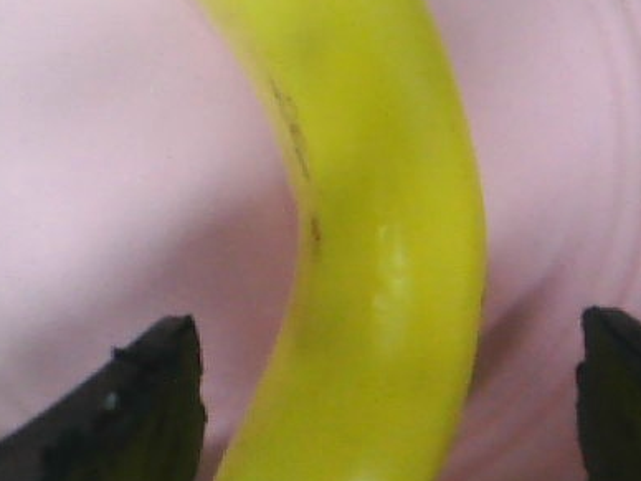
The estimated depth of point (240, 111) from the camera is 0.186 m.
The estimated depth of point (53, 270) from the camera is 0.182 m.
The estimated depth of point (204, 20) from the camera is 0.187 m.
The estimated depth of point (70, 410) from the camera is 0.088 m.
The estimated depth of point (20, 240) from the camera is 0.183 m.
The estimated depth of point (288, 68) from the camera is 0.146 m.
